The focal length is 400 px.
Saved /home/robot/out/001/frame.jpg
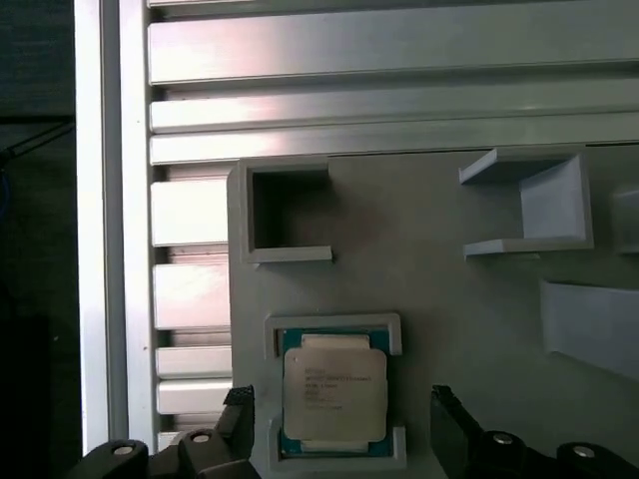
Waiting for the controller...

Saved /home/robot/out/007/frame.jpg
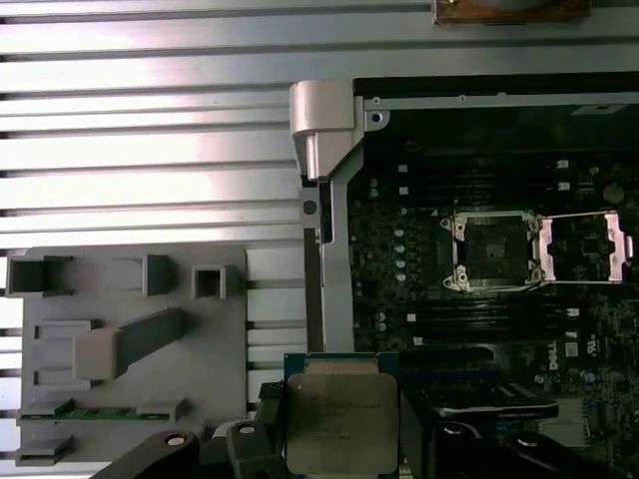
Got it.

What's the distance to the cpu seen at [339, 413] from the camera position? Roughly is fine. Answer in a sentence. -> In this image, the depth of the cpu seen at [339, 413] is roughly 15cm.
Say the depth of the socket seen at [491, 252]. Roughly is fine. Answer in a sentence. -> Measured from the camera, the socket seen at [491, 252] is 37cm away.
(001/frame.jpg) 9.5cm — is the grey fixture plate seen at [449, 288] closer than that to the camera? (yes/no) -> No.
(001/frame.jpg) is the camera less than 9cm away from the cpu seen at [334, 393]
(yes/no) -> No.
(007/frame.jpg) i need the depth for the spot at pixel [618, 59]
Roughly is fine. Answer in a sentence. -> From the lens, the spot at pixel [618, 59] is about 40cm away.
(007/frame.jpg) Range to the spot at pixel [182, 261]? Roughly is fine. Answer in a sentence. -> The depth at the spot at pixel [182, 261] is 39cm.
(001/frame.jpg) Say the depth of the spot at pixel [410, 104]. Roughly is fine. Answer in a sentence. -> The spot at pixel [410, 104] is at a depth of 19cm.
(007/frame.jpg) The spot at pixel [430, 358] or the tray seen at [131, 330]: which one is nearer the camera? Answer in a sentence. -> Of the spot at pixel [430, 358] and the tray seen at [131, 330], the lower depth value goes to the tray seen at [131, 330].
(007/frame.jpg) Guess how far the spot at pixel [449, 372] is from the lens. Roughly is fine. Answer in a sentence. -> From where the picture was taken, the spot at pixel [449, 372] is about 37cm away.
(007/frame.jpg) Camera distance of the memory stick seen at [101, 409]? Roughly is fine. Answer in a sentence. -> Along the camera's viewing axis, the memory stick seen at [101, 409] is 37cm out.
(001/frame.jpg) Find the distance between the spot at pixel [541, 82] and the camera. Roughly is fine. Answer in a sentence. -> Seen from the camera, the spot at pixel [541, 82] lies at a depth of 19cm.
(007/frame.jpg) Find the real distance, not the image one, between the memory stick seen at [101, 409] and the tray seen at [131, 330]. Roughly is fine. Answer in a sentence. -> The actual distance between the memory stick seen at [101, 409] and the tray seen at [131, 330] is close to 16cm.
